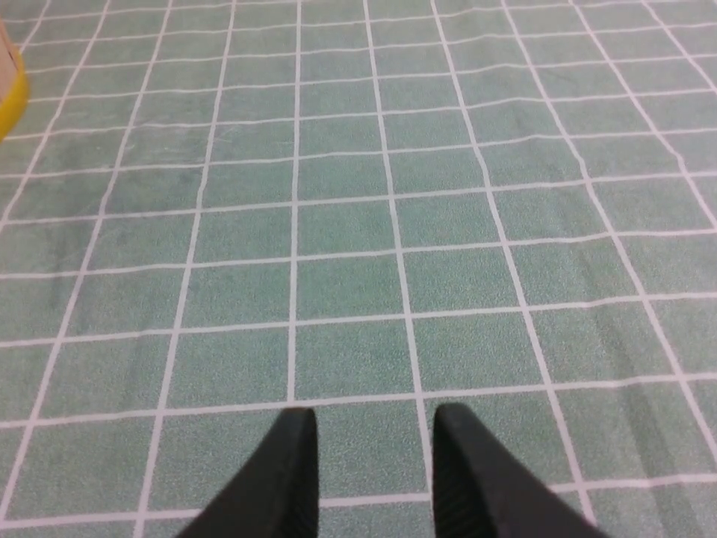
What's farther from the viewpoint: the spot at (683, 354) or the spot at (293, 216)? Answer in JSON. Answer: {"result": "spot at (293, 216)"}
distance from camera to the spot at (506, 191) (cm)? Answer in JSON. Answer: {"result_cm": 33.9}
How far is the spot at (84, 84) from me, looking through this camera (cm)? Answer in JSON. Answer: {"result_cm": 43.8}
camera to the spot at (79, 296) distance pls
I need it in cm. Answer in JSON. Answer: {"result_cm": 29.9}
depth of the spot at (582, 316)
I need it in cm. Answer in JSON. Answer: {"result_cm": 27.9}
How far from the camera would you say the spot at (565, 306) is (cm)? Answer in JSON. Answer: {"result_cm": 28.3}
